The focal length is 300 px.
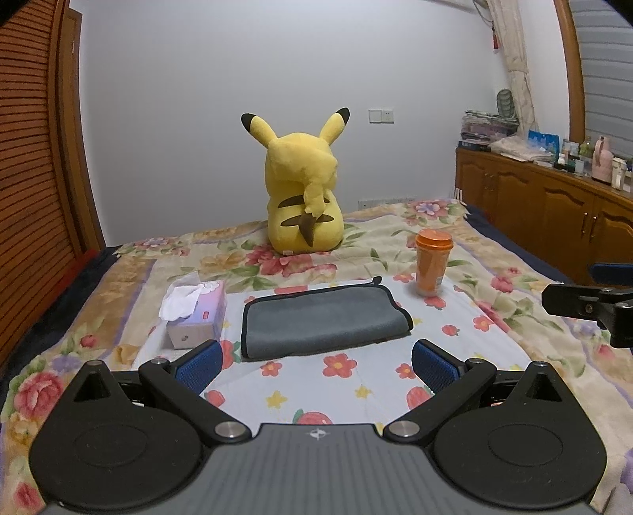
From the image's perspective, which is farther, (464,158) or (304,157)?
(464,158)

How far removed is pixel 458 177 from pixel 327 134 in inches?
58.10

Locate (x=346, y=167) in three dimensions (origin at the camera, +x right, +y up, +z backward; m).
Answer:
(0.174, 0.700, -1.838)

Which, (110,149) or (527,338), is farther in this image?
(110,149)

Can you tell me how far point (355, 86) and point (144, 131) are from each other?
1375 millimetres

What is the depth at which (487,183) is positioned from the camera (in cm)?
163.7

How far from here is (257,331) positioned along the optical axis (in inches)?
20.51

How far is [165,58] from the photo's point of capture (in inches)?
49.86

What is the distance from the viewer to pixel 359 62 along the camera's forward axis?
1.52 metres

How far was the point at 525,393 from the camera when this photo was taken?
0.07 metres

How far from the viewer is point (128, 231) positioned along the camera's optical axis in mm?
1728

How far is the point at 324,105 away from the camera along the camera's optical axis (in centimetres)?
162.6

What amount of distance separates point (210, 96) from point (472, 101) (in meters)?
1.83

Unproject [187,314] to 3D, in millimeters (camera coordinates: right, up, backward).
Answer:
(-239, -71, -491)

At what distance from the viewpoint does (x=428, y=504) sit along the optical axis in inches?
1.44

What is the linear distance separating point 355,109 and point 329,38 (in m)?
0.53

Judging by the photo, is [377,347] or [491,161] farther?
[491,161]

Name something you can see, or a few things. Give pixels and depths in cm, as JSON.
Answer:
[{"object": "yellow plush", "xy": [303, 194], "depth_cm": 83.8}, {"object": "grey towel", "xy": [323, 318], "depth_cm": 55.5}, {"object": "wooden cabinet", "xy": [554, 210], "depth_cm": 112.1}, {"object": "bed", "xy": [494, 317], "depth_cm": 55.4}, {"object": "floral bedspread", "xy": [514, 301], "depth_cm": 60.3}, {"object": "tissue box", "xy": [196, 313], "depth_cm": 49.9}]
